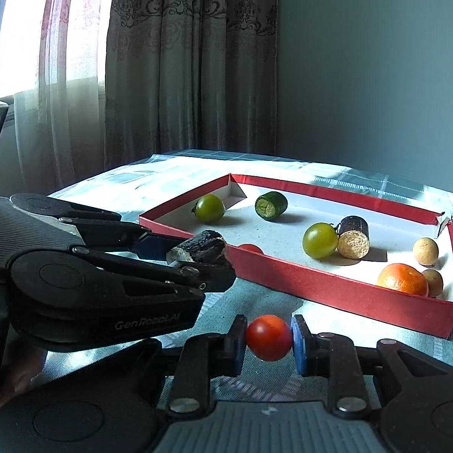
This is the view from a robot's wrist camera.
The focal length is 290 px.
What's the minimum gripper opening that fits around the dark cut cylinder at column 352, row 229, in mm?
30 mm
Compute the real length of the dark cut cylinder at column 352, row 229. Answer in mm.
45 mm
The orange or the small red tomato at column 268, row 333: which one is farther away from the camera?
the orange
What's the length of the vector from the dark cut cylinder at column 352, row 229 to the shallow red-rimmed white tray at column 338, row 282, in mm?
87 mm
